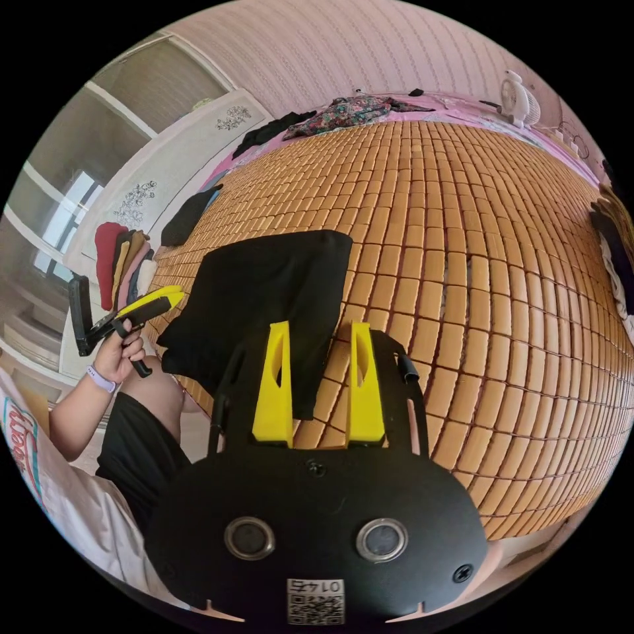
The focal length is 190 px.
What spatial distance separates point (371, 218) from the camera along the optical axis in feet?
0.740

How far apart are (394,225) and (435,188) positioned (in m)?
0.109

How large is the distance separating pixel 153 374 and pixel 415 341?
54.2 centimetres

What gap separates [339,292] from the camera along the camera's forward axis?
7.65 inches

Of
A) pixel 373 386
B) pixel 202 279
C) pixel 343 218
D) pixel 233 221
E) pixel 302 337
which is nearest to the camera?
pixel 373 386

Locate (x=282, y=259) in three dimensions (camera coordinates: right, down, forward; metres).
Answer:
(-0.047, -0.086, 0.238)

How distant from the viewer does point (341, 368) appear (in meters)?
0.173

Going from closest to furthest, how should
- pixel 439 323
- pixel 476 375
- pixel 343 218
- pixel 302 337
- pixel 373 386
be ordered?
pixel 373 386 < pixel 476 375 < pixel 439 323 < pixel 302 337 < pixel 343 218

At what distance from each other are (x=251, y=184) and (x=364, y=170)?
0.364m

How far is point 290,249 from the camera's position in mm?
239

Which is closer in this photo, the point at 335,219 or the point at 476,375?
the point at 476,375

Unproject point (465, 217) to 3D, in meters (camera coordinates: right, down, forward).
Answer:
(0.183, -0.131, 0.163)

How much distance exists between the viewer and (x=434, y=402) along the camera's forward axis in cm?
12.9

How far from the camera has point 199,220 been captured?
1.833ft

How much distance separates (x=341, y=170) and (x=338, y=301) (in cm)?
31.4

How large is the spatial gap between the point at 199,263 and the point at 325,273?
35.3 centimetres

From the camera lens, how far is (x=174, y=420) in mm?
339

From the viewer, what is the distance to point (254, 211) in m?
0.366

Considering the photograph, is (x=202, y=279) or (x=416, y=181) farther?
(x=202, y=279)

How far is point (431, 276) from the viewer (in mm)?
163

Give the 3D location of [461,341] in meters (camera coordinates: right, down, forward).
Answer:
(0.127, 0.016, 0.133)

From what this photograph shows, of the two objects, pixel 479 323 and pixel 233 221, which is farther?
pixel 233 221

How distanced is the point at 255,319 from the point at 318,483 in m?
0.203
